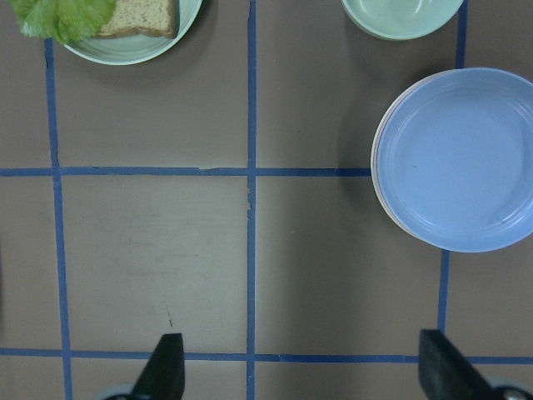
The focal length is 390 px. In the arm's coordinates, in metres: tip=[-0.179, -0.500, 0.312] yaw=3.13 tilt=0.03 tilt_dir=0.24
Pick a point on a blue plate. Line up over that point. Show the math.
Blue plate: pixel (454, 164)
Where the gripper would land: (285, 218)
Error right in the picture ≈ 0.200 m
Error up in the picture ≈ 0.064 m
Picture right, in the arm's axes = (cos(yaw), sin(yaw)) = (cos(3.13), sin(3.13)) = (-1.000, 0.012)
Picture up, in the arm's axes = (-sin(yaw), cos(yaw)) = (-0.012, -1.000)
Move = error right × picture right + error up × picture up = 0.200 × (-1.000, 0.012) + 0.064 × (-0.012, -1.000) = (-0.201, -0.062) m
Target = tip + move = (-0.179, -0.500) + (-0.201, -0.062) = (-0.380, -0.562) m
Length of the move = √((-0.201)² + (-0.062)²) = 0.210 m
Lined up to begin with (within 0.02 m)? 0.210 ≥ 0.02, so no
